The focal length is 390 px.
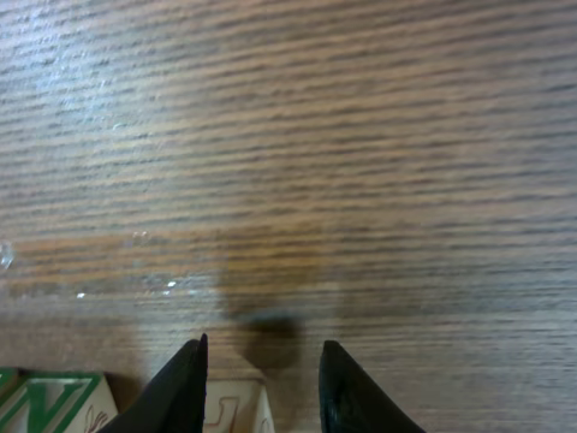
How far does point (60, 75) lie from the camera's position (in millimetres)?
87

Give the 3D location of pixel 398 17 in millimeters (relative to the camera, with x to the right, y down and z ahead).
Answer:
(22, -40, 79)

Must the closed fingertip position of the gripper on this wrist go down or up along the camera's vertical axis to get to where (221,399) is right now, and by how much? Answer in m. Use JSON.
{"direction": "down", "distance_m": 0.018}

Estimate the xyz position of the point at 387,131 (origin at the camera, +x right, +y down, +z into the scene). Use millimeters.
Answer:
(22, -19, 87)

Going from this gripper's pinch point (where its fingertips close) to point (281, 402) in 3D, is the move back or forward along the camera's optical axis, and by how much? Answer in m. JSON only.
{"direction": "forward", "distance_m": 0.020}

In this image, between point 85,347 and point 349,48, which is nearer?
point 349,48

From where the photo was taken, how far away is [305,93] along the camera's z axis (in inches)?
3.36

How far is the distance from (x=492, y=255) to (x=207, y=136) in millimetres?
73

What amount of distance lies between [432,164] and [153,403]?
73 millimetres

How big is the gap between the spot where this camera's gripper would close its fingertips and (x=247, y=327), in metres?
0.014

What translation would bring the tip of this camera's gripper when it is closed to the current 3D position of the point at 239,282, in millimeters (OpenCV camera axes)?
(-6, -17, 7)

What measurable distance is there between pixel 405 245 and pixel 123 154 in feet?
0.236

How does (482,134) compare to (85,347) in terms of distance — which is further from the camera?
(85,347)

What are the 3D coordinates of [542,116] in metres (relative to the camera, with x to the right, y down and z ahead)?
(0.053, -0.021, 0.084)

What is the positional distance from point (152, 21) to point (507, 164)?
83mm

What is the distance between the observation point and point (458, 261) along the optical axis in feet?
0.315

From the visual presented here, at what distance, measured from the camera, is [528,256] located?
94 millimetres

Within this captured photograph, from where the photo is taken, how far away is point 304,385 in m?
0.112

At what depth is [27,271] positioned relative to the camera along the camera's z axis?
0.348ft

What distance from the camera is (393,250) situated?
0.315ft

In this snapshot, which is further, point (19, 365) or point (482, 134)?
point (19, 365)

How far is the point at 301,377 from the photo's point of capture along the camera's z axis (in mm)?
111

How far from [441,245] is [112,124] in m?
0.084

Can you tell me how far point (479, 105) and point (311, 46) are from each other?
3.7 cm

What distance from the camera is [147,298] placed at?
0.106 m
